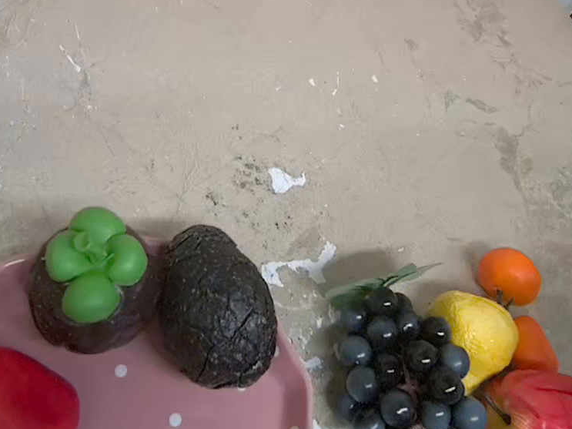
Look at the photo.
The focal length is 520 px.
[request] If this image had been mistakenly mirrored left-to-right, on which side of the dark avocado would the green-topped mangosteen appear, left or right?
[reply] right
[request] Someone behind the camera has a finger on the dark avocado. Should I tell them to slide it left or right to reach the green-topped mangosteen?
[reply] left
